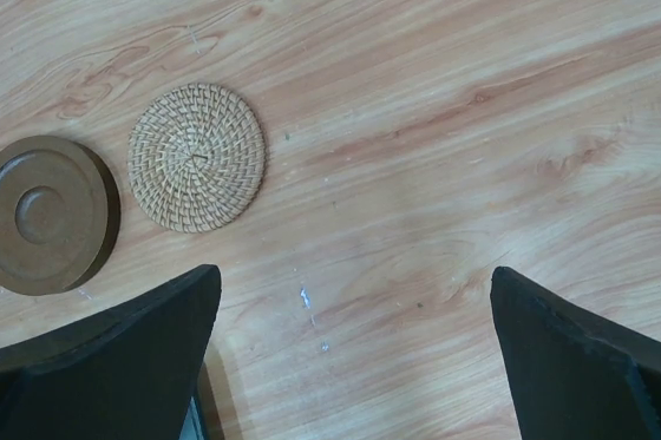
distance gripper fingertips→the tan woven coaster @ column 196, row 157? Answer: My estimate: 0.199 meters.
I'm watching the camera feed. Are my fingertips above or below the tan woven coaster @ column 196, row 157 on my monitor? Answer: In the camera image, the fingertips are below the tan woven coaster @ column 196, row 157.
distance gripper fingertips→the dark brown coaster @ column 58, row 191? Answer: My estimate: 0.269 meters.
